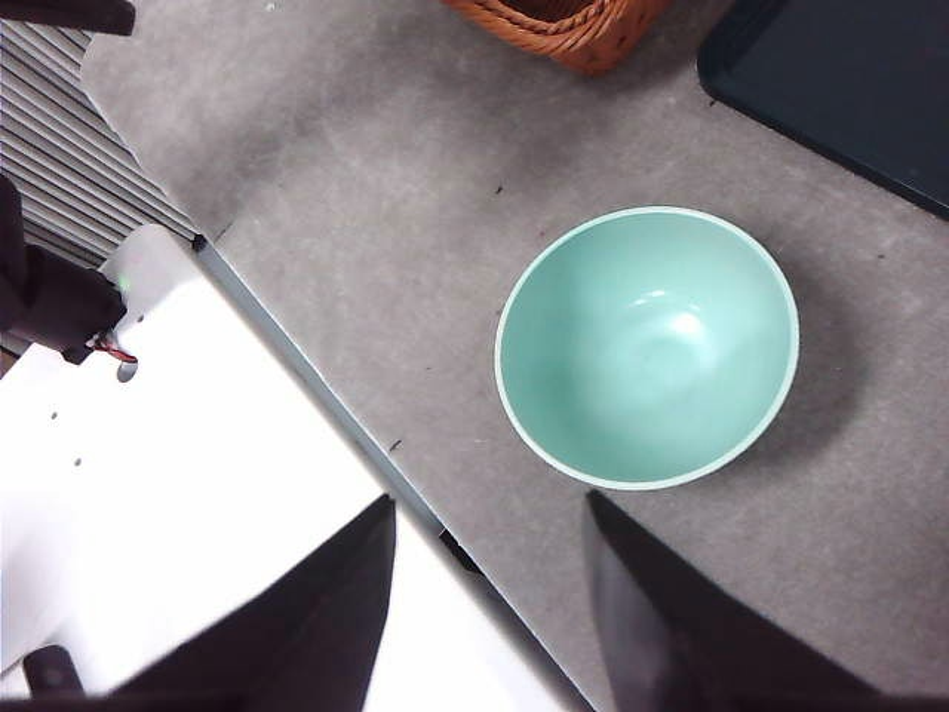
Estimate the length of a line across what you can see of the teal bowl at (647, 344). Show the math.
True size ~ 11.8 cm
Opposite edges: (496, 347), (798, 347)
Apparent size = 798 - 496 = 302 px
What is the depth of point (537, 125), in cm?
39.2
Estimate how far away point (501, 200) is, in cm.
38.4
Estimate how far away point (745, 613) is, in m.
0.080
